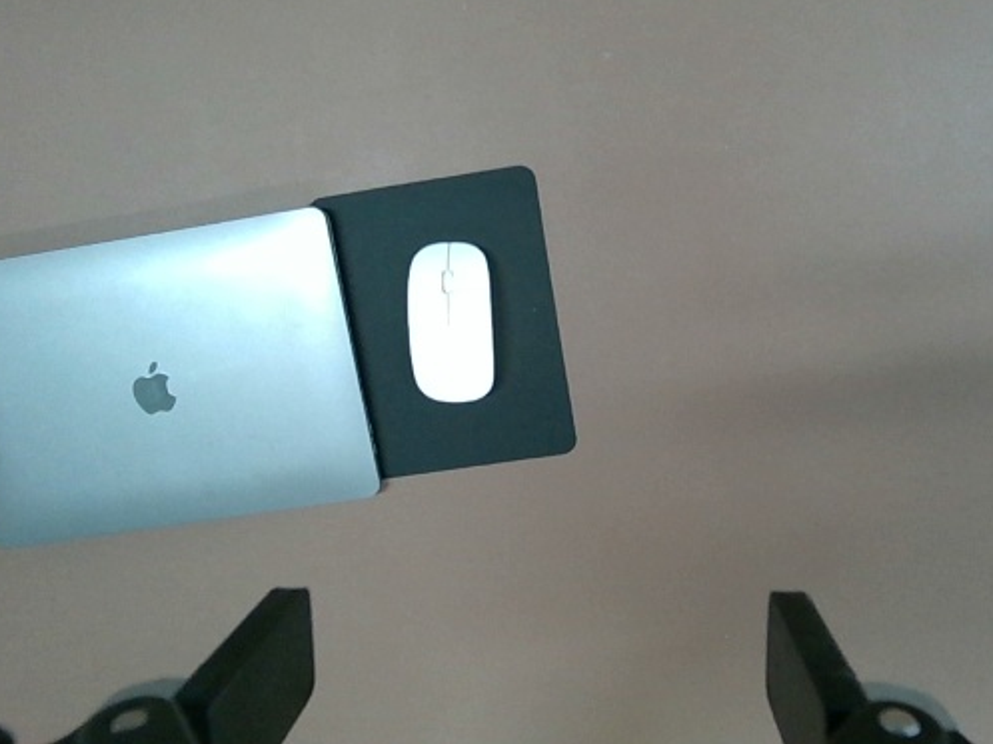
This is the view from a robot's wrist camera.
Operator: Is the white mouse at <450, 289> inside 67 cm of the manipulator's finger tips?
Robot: Yes.
